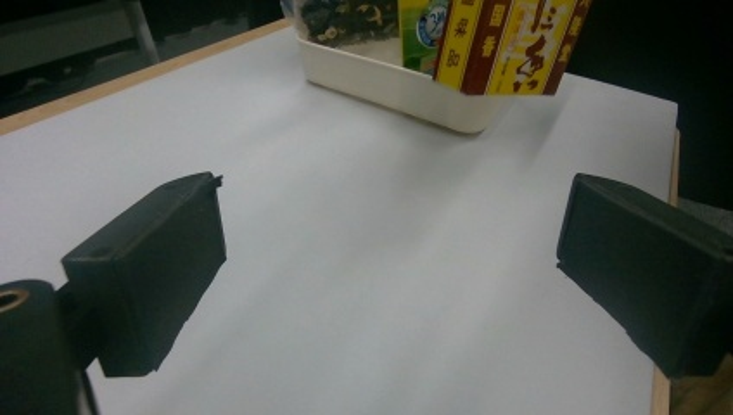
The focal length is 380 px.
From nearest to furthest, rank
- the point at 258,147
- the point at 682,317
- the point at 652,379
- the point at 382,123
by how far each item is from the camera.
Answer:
1. the point at 682,317
2. the point at 652,379
3. the point at 258,147
4. the point at 382,123

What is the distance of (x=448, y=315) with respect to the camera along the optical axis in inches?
8.60

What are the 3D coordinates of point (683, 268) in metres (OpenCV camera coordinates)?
(0.052, 0.010, 0.061)

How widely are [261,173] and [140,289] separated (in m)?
0.25

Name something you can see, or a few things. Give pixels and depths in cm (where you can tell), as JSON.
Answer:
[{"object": "box", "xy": [509, 44]}, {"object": "cream tray", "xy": [389, 82], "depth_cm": 35.7}]

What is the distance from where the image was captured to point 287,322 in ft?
0.69

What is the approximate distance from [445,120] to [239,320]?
24.9 centimetres

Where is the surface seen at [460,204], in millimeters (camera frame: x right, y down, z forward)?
(72, -2, 289)

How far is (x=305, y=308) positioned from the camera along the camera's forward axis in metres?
0.22

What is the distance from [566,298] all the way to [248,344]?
19.0 centimetres

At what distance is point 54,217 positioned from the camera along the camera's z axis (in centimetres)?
26.1

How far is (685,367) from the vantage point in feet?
0.20

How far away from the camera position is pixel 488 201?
11.54 inches

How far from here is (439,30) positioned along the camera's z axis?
1.083 ft

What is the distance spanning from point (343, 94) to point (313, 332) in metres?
0.28

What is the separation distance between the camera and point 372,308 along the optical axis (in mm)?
219

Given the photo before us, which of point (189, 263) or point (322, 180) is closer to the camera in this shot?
point (189, 263)

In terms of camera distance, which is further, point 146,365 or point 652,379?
point 652,379
